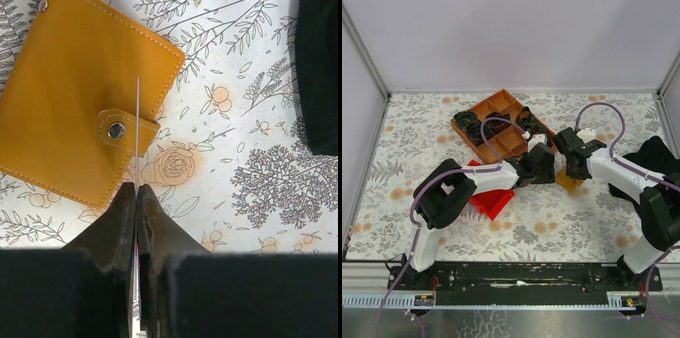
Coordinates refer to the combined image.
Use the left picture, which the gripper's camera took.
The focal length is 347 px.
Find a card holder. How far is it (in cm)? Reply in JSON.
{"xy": [77, 90], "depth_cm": 18.4}
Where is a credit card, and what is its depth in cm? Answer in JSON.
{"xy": [138, 114], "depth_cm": 19.1}
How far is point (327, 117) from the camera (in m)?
0.205
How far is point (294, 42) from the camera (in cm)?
20.7
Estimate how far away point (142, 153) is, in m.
0.201
